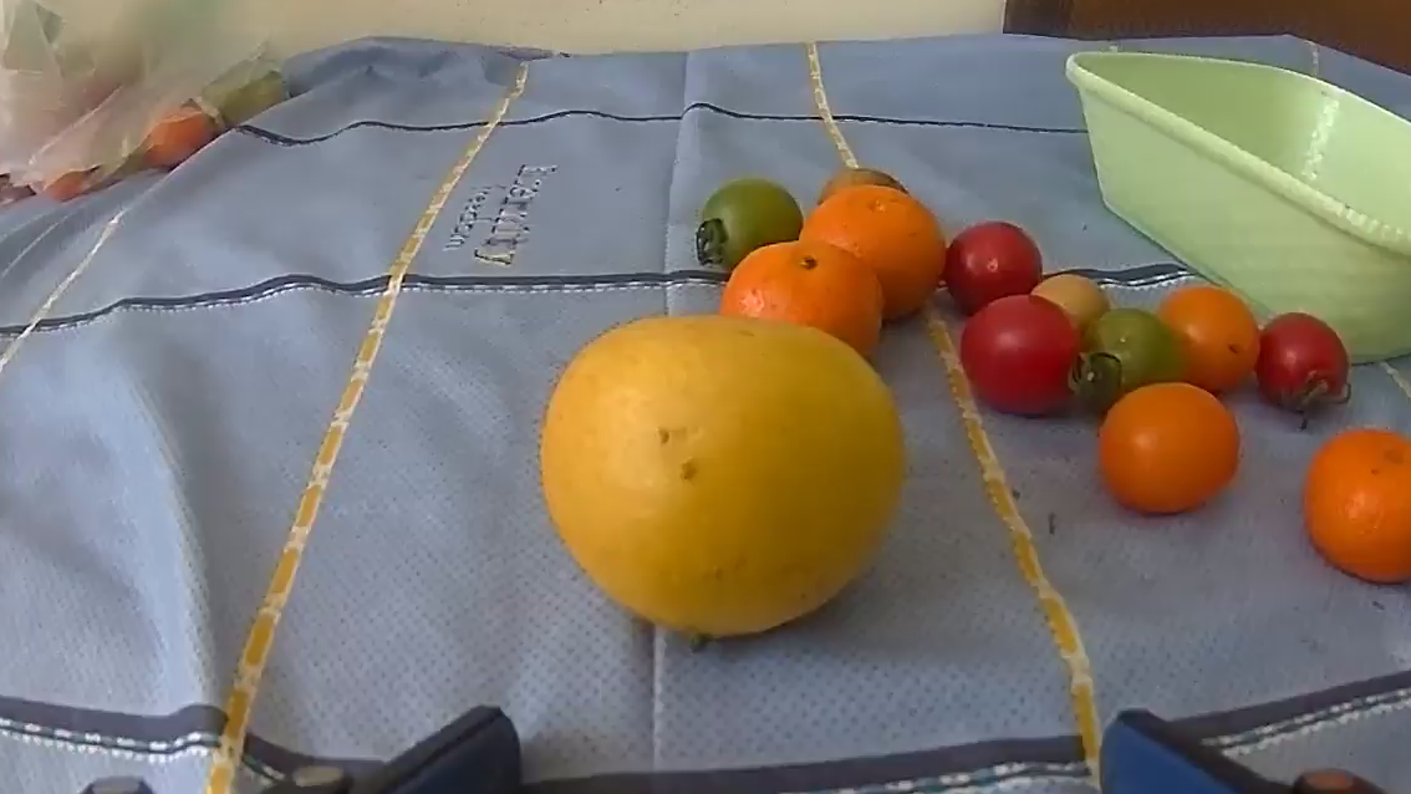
If you cut the picture in two and binned the half with the part of the blue cloth at 111,383, which half, right or left, did you bin?
A) left
B) right
A
To make 'the big yellow fruit at 719,462 is ___ the camera than the smooth orange at 801,281' false, which would you put in the blank, closer to or farther from?
A) farther from
B) closer to
A
